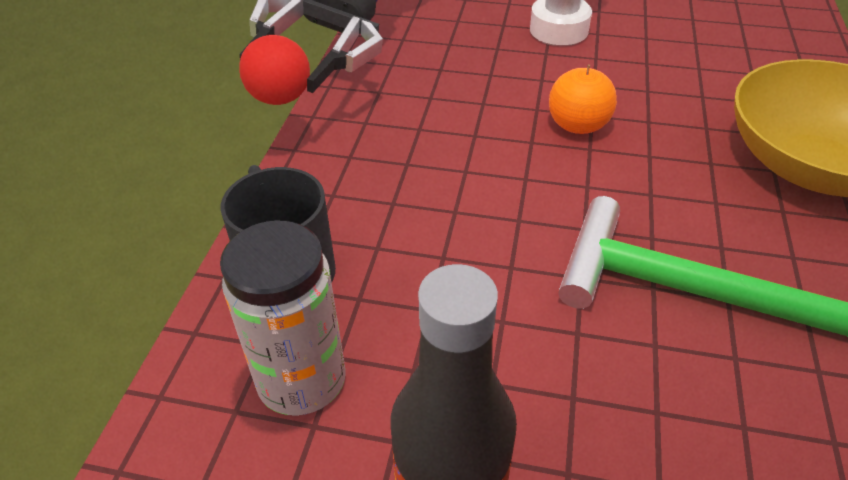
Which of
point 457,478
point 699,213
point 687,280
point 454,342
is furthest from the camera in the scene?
point 699,213

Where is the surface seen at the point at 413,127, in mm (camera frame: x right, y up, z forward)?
(-11, 117, 722)

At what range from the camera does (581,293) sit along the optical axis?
1.761ft

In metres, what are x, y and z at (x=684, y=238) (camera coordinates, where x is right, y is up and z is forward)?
(0.228, 0.001, 0.604)

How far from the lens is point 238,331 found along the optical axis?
0.431m

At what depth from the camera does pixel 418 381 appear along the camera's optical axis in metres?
0.299

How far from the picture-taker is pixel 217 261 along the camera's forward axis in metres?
0.591

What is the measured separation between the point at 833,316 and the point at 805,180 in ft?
0.465

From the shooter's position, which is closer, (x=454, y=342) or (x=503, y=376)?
(x=454, y=342)

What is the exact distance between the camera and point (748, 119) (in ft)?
2.256

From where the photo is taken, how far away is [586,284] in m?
0.535

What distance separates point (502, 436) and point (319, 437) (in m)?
0.202

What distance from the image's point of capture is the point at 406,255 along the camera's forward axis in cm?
59.3

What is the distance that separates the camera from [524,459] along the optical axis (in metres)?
0.461

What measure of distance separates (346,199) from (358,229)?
1.67 inches

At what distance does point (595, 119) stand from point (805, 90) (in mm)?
230

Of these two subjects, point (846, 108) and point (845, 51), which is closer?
point (846, 108)
